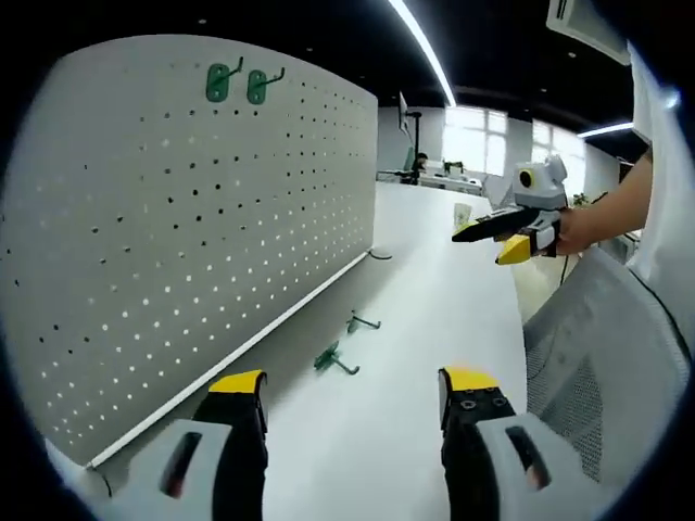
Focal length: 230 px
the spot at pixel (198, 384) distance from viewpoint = 20.1 centimetres
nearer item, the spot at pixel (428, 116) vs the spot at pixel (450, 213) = the spot at pixel (450, 213)
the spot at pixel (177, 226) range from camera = 16.2 centimetres
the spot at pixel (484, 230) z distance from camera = 28.2 centimetres
